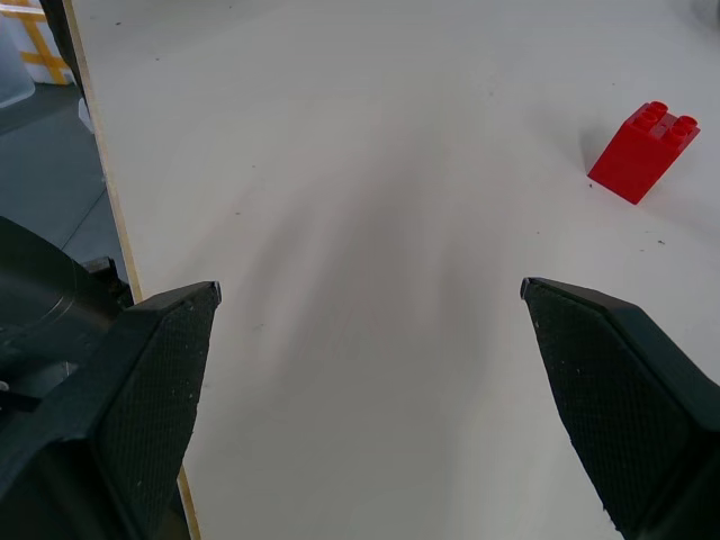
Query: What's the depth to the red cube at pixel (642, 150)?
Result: 22.4 centimeters
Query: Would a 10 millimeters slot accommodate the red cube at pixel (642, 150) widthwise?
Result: nope
